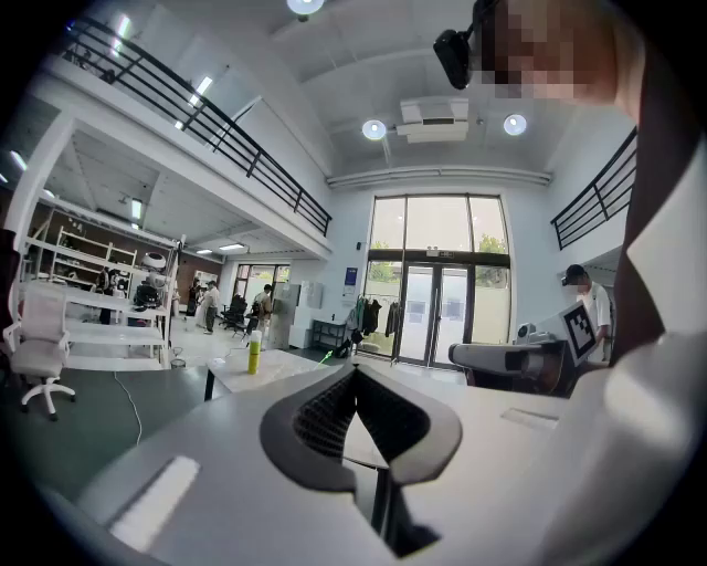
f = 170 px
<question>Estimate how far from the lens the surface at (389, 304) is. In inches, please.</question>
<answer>148 in.</answer>
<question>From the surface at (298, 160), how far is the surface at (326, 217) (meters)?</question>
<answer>1.66 m.</answer>
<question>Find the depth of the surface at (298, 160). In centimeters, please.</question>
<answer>336 cm.</answer>
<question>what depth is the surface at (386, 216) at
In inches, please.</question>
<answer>173 in.</answer>
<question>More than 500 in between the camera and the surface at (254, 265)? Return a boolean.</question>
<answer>False</answer>
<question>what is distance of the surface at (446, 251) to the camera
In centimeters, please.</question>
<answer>357 cm.</answer>
